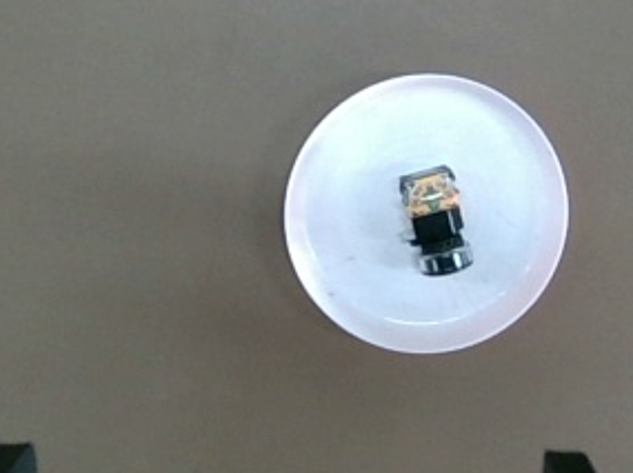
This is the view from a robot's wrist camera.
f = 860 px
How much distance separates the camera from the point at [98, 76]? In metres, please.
Approximately 0.557 m.
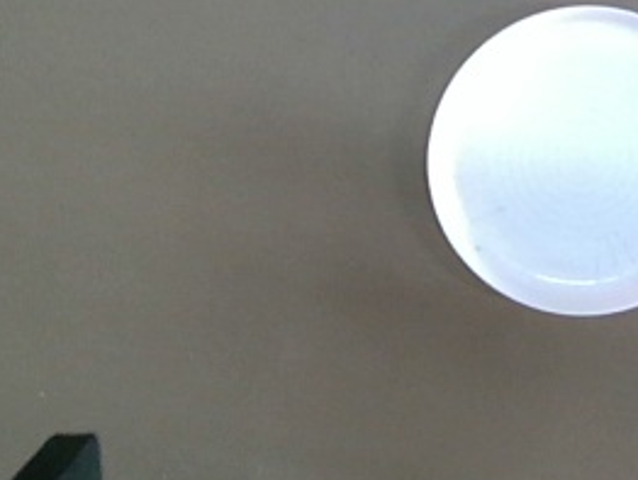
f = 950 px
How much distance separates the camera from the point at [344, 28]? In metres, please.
Approximately 0.556 m.
